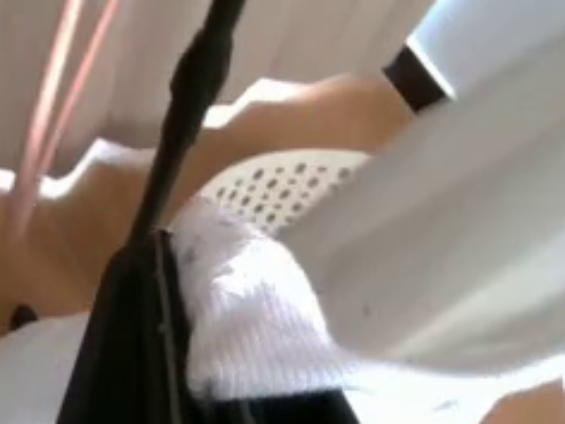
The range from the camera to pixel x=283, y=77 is 5.1 ft.
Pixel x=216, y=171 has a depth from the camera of 4.8 ft.
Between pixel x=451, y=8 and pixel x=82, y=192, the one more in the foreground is pixel x=82, y=192.
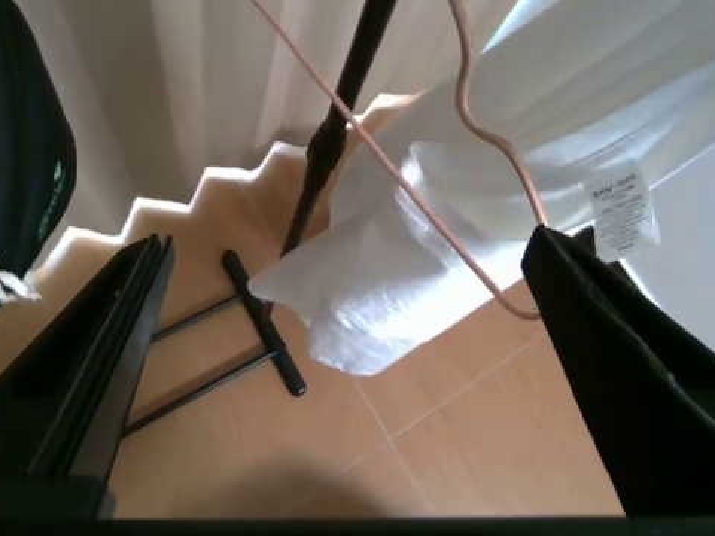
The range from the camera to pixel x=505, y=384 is 4.4 ft.
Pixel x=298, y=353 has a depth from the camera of 3.9 ft.
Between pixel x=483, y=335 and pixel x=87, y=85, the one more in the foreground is pixel x=87, y=85.
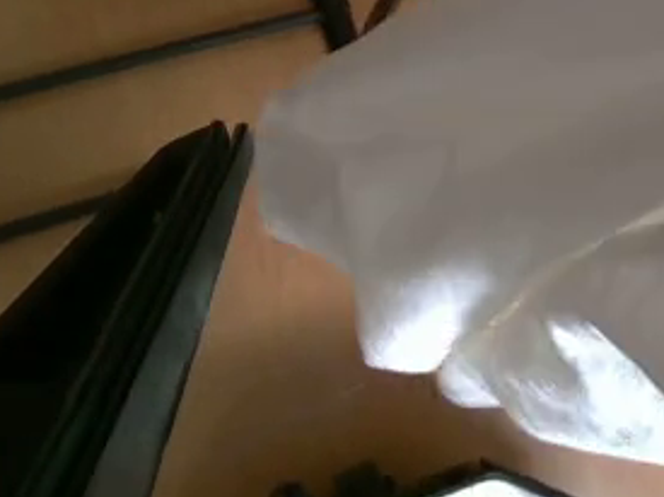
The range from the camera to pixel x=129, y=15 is 3.4 ft.
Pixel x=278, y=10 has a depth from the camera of 3.5 ft.
